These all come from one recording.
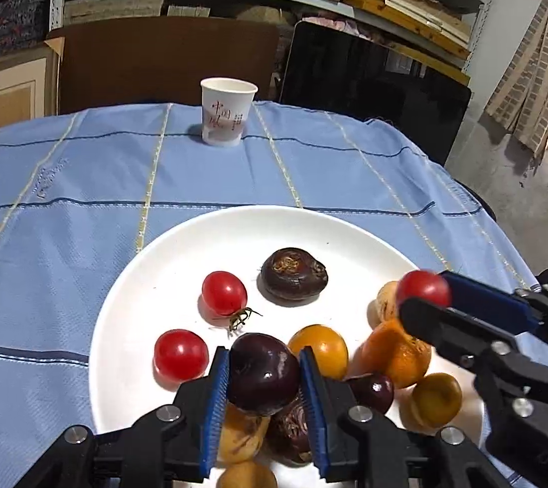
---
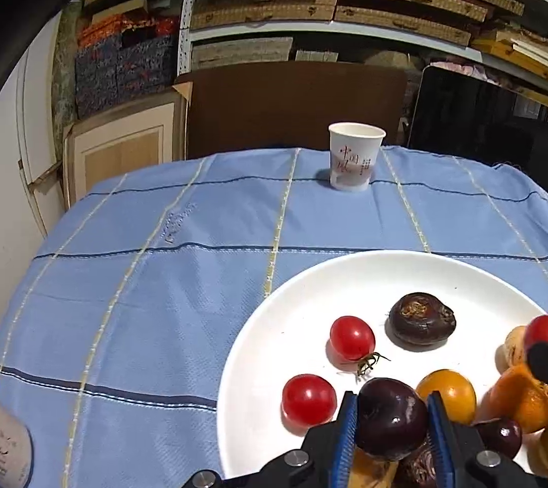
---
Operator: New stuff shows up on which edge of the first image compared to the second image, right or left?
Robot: Right.
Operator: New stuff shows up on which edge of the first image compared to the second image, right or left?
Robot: Right.
